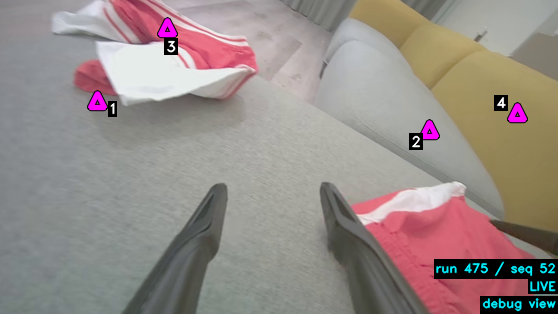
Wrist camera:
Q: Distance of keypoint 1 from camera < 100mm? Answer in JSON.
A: {"estimate": false}
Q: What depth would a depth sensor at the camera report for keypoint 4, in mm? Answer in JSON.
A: {"estimate_mm": 847}
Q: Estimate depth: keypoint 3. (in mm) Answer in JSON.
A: {"estimate_mm": 302}
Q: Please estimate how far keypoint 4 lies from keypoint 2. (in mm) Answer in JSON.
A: {"estimate_mm": 478}
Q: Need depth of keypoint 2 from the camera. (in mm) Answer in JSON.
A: {"estimate_mm": 677}
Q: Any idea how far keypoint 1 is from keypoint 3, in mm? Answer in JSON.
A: {"estimate_mm": 148}
